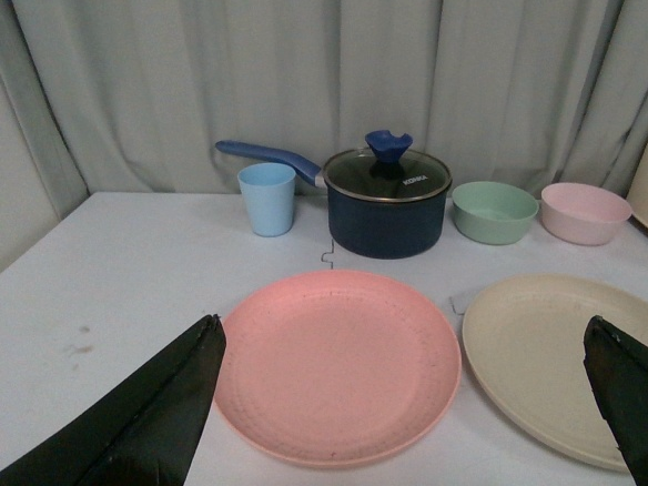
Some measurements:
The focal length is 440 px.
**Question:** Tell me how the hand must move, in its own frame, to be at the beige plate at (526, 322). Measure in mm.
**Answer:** Move the gripper 172 millimetres to the right, 250 millimetres down and 274 millimetres forward.

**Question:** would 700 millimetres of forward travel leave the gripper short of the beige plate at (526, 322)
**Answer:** No.

